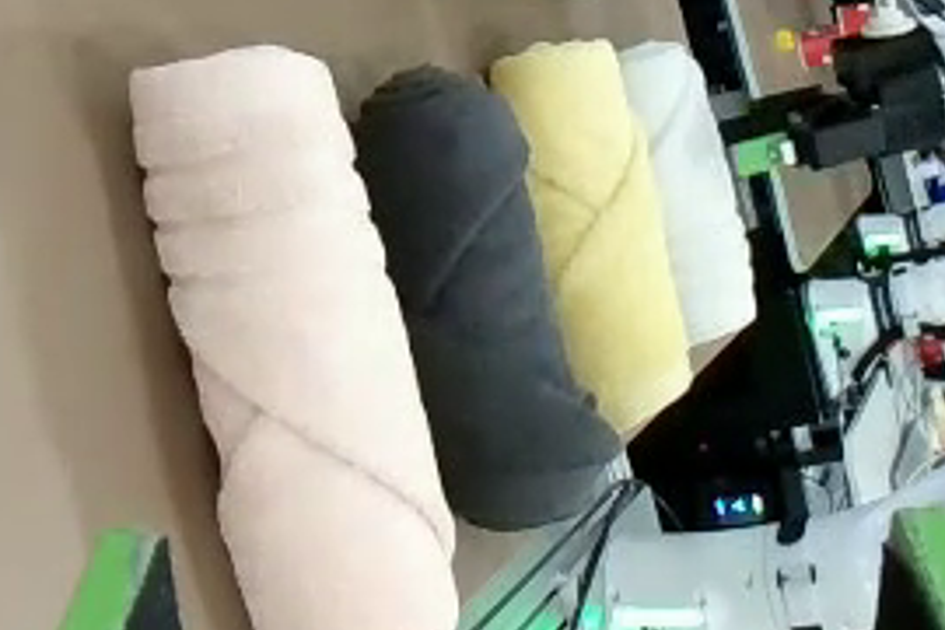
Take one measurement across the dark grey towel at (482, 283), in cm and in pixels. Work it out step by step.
Actual size ≈ 20.6 cm
Opposite edges: (424, 67), (546, 520)
Size in pixels = √((546 - 424)² + (520 - 67)²) = 469 px
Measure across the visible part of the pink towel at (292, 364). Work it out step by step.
Actual size ≈ 7.2 cm
Opposite edges: (201, 387), (404, 336)
Size in pixels = √((404 - 201)² + (387 - 336)²) = 209 px
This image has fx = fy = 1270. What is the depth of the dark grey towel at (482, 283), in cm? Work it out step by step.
Distance from the camera = focal length × actual size / size in pixels = 1270 × 20.6 / 469 = 55.8 cm
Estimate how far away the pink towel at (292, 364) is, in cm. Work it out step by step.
Distance from the camera = focal length × actual size / size in pixels = 1270 × 7.2 / 209 = 43.8 cm
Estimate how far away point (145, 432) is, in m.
0.408
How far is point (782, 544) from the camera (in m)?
1.037
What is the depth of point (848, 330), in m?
2.092
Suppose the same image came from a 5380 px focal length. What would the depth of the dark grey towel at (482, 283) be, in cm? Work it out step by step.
Distance from the camera = focal length × actual size / size in pixels = 5380 × 20.6 / 469 = 236.3 cm
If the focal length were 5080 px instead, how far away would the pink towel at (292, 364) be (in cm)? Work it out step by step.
Distance from the camera = focal length × actual size / size in pixels = 5080 × 7.2 / 209 = 175.0 cm
